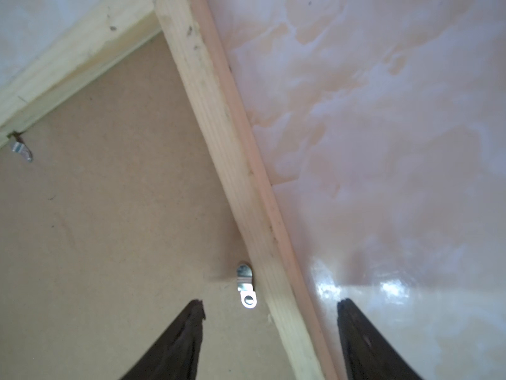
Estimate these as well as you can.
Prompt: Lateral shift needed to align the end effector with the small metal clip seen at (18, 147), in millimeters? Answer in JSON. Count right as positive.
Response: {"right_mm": -156}

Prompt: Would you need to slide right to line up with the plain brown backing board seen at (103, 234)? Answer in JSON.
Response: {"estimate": false}

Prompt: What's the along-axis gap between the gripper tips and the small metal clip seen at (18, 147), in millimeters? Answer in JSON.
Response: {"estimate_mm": 72}

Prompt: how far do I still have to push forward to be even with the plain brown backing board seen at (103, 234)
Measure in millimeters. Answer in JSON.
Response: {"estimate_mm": 47}

